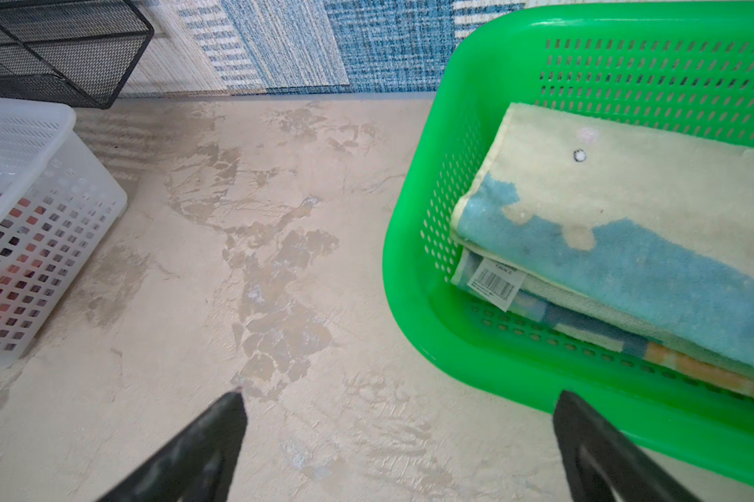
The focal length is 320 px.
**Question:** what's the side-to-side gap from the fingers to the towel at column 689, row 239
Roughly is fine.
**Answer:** right: 18 cm

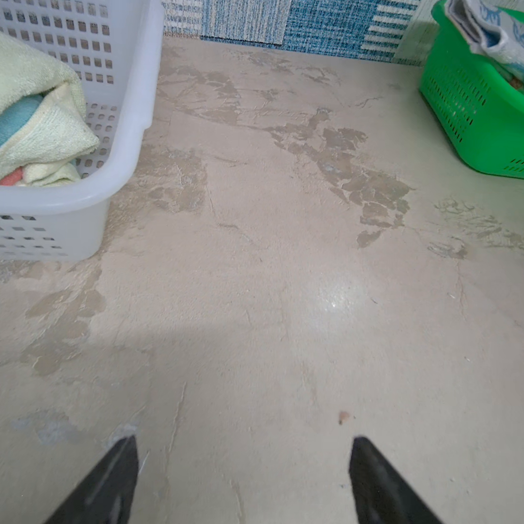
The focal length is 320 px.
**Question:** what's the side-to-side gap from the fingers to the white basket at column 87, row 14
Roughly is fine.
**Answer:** left: 14 cm

